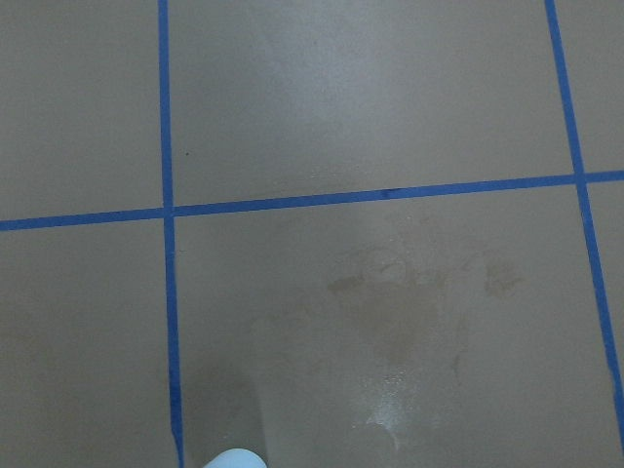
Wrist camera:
**What's the distance to the point at column 385, row 381 from the camera position, in m? A rough figure will do. Tell me briefly.**
Approximately 0.41 meters.

**Measure the straight-line distance from the point at column 330, row 198 to the point at column 48, row 96. (in m) A rough figure will do. Tell me briefly.**
Estimated: 0.30 meters.

**What depth would a depth sensor at the camera report for the point at column 48, row 96, in m? A rough figure will do. Tell me briefly.**
0.45 meters.

**depth from camera for the point at column 496, row 100
(in m) A rough figure will do. Tell me briefly.**
That's 0.45 meters.

**What's the z-distance of the point at column 143, row 323 from the camera, in m? A rough figure will do. Tell me briefly.**
0.42 meters, roughly.

**Where along the depth axis is the point at column 116, row 34, counting from the camera, in m? A rough figure will do. Tell me briefly.**
Looks like 0.46 meters.

**What is the distance between the camera and the point at column 439, row 37, in m? A rough figure will do. Tell me briefly.**
The depth is 0.46 meters.

**I want to know how far the point at column 385, row 381 is from the point at column 496, row 100. (in m) A rough figure will do. Tell me briefly.**
Somewhere around 0.29 meters.

